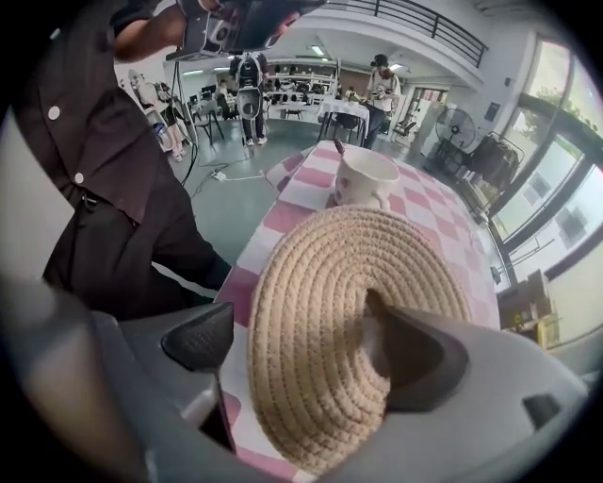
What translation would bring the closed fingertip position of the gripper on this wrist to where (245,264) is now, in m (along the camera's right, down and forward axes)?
(-0.074, -0.018, 0.073)

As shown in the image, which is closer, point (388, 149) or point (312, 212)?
point (312, 212)

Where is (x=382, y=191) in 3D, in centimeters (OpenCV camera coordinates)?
(10.7, -6.7, 18.1)

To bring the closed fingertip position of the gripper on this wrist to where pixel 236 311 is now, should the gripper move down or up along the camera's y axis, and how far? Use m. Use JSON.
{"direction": "down", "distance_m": 0.035}

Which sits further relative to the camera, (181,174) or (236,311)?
(181,174)

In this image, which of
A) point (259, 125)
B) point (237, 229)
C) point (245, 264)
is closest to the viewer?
point (245, 264)

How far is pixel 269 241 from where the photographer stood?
0.665 ft

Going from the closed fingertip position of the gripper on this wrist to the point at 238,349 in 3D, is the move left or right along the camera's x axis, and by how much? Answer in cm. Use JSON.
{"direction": "left", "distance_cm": 6.9}

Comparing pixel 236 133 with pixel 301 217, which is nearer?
pixel 301 217

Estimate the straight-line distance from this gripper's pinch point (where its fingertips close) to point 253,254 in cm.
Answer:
11.0

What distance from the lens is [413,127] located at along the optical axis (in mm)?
3519

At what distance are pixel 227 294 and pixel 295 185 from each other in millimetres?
227

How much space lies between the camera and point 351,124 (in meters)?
2.691

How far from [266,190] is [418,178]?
1.304 metres

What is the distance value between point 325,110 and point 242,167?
50.72 inches

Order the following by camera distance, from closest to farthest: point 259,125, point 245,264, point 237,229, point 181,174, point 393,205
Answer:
1. point 245,264
2. point 393,205
3. point 237,229
4. point 181,174
5. point 259,125

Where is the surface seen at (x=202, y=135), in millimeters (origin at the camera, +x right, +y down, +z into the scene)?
(-2324, -2304, 2329)

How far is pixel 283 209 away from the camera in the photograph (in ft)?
0.778

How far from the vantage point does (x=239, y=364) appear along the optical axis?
0.388 feet

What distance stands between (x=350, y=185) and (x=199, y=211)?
144.6 centimetres

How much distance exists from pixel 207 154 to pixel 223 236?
1748 mm

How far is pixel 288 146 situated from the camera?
2.059 m

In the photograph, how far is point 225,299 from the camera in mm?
153

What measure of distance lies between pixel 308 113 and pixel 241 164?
126.48 inches

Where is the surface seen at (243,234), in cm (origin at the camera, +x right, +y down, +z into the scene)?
(-49.5, -3.1, 107.1)

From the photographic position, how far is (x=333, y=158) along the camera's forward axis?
359 millimetres

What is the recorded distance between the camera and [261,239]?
0.203 meters
